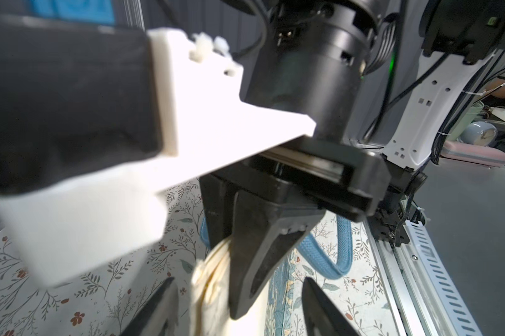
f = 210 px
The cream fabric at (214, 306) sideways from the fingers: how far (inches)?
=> 0.4 in left
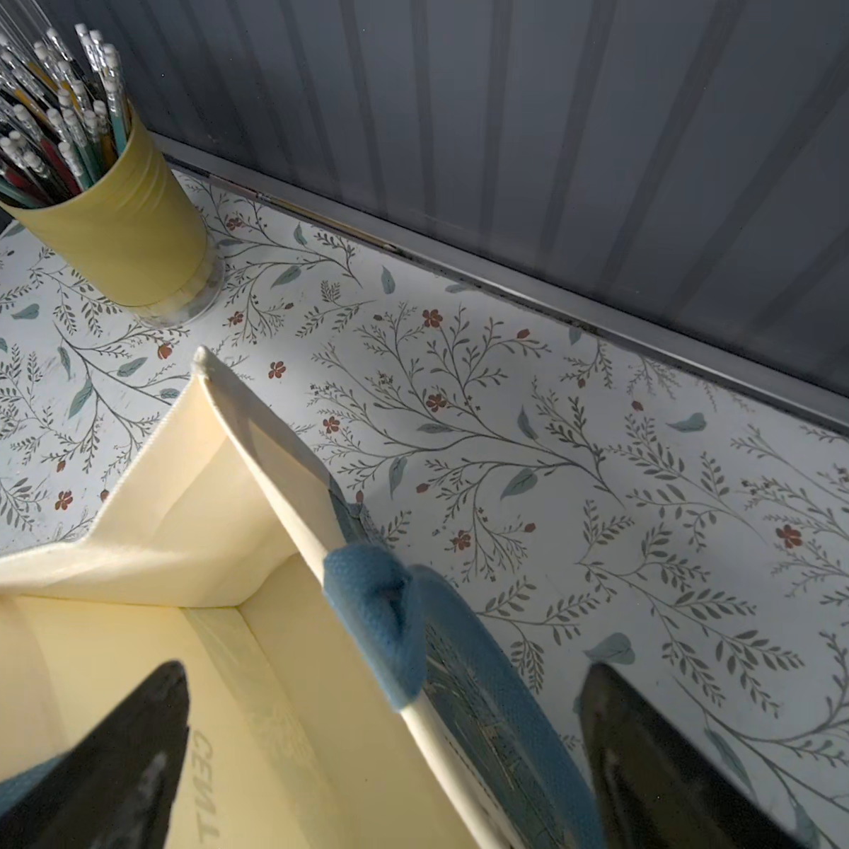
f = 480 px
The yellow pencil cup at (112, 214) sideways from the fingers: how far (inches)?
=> 7.7 in left
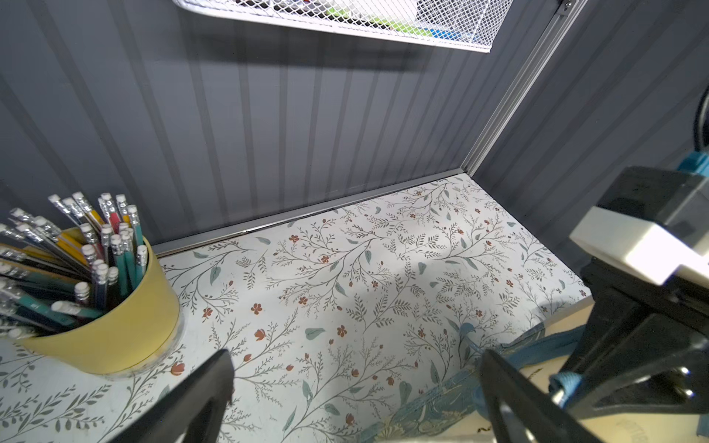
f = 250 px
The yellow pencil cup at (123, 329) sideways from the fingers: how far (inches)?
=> 8.7 in left
